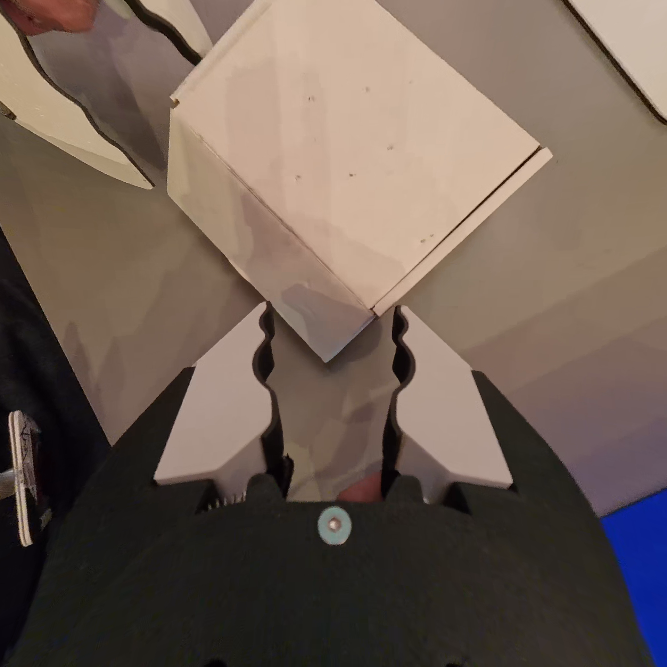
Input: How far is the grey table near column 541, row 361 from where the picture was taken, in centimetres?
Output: 17.3cm
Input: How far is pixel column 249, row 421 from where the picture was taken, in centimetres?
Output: 7.3cm
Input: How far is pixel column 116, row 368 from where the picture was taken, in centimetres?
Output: 20.4cm
